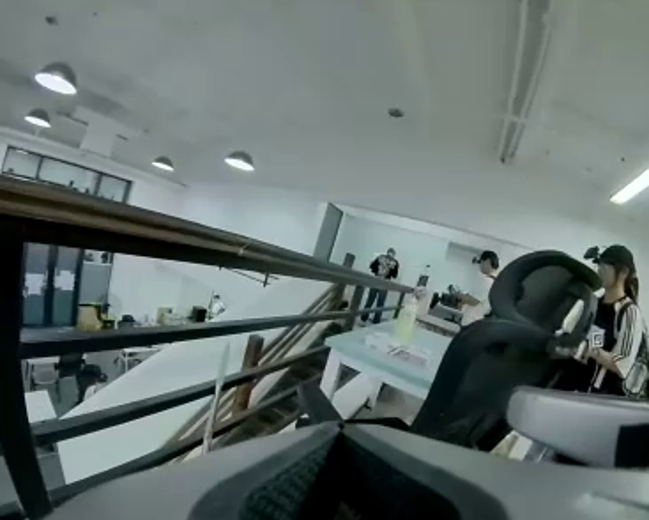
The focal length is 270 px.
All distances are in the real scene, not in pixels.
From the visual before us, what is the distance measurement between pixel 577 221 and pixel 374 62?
3.747 metres

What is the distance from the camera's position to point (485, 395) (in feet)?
1.493

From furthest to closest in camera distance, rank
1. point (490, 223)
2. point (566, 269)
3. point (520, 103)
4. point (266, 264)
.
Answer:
point (490, 223)
point (520, 103)
point (266, 264)
point (566, 269)

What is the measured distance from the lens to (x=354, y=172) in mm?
4619

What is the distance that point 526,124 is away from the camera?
2.834 meters

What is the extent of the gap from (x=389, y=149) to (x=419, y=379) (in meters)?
4.309

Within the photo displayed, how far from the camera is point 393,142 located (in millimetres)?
4327

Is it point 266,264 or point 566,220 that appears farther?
point 566,220

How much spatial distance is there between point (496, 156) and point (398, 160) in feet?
5.174

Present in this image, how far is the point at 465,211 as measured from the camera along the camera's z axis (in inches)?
155.76

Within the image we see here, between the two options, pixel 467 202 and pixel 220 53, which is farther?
pixel 467 202

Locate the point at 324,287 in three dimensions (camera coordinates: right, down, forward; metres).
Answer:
(0.000, 0.455, 4.423)

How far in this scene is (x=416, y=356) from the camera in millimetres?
936

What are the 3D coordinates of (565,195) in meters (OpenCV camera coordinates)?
(3.721, -1.119, 3.305)

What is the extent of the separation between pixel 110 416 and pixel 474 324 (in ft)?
2.319

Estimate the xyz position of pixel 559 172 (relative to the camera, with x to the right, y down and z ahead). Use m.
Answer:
(3.659, -1.489, 3.331)

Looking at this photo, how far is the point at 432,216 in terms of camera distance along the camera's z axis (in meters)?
4.162

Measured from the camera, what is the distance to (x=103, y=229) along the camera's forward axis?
1.118ft

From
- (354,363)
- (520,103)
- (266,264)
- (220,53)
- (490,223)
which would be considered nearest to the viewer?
(266,264)

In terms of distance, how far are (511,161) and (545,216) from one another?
1.008 m

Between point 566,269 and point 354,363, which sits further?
point 354,363

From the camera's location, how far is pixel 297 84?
351.3cm

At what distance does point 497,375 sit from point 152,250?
69.2 cm
